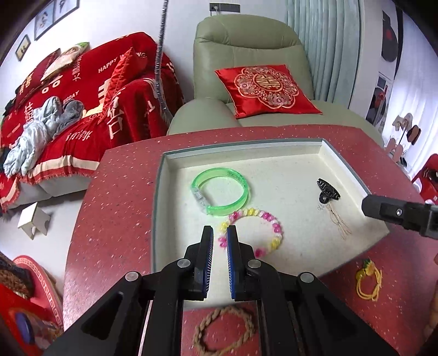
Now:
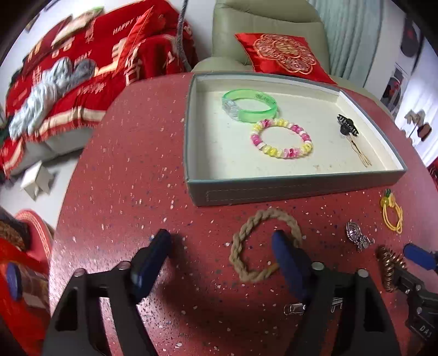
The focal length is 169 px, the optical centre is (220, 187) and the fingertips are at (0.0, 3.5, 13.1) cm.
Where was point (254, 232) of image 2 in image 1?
[213, 323]
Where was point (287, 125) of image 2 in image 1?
[258, 214]
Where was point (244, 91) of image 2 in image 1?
[215, 170]
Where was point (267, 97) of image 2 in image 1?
[239, 176]
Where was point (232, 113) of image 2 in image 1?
[201, 207]
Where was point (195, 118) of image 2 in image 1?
[166, 212]
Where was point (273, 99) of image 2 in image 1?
[245, 180]
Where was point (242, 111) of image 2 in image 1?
[210, 208]
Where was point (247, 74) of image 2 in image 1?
[219, 146]
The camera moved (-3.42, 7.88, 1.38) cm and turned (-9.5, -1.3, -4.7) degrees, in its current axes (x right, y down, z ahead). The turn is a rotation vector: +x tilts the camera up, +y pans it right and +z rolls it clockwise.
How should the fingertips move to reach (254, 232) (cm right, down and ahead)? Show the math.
In image 1: (213, 323)
Lens distortion: too large to triangulate
Estimated depth ~ 12.7 cm
Right of the camera = (x - centre x) * depth / focal length = (254 - 220) * 12.7 / 169 = 2.6 cm
Down from the camera = (y - centre y) * depth / focal length = (232 - 187) * 12.7 / 169 = 3.4 cm
From the fingertips = (right, down, depth) - fingertips = (2.6, 3.4, 12.7) - (0.0, 3.5, 13.1) = (2.6, -0.1, -0.4) cm
Between the fingers? maybe
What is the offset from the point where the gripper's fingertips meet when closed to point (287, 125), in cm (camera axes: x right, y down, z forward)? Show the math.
In image 1: (258, 214)
Lens distortion: too large to triangulate
Estimated depth ~ 18.7 cm
Right of the camera ~ 8.3 cm
Down from the camera ~ -7.6 cm
From the fingertips = (right, down, depth) - fingertips = (8.3, -7.6, 18.7) - (0.0, 3.5, 13.1) = (8.3, -11.1, 5.6) cm
Between the fingers? no
